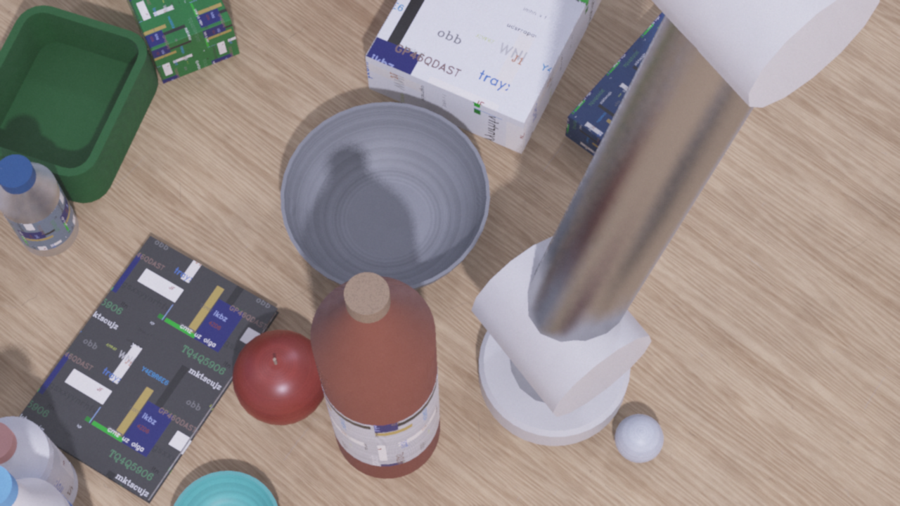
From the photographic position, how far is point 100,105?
143.8cm

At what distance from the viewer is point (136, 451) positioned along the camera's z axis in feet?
4.281

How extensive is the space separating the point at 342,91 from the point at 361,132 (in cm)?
6.7

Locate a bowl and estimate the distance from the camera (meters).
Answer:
[385, 195], 1.400 meters

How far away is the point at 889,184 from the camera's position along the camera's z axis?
140.5cm

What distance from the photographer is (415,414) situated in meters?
1.169

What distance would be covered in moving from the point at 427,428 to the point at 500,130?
0.302m

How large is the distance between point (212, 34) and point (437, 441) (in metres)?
0.418

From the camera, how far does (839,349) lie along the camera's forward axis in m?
1.346

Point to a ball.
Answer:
(639, 438)

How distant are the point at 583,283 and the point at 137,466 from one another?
0.428 metres

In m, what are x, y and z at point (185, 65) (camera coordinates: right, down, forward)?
(-0.240, -0.171, 1.439)

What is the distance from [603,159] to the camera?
1028mm

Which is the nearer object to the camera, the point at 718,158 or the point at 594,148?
the point at 718,158

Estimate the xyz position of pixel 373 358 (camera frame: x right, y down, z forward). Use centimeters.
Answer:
(-5.2, 7.2, 107.0)

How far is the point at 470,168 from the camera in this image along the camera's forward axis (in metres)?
1.373

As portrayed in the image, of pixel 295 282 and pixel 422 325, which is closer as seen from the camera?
pixel 422 325

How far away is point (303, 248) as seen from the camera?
1342 millimetres

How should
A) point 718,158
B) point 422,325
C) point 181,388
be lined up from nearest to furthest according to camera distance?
point 718,158, point 422,325, point 181,388
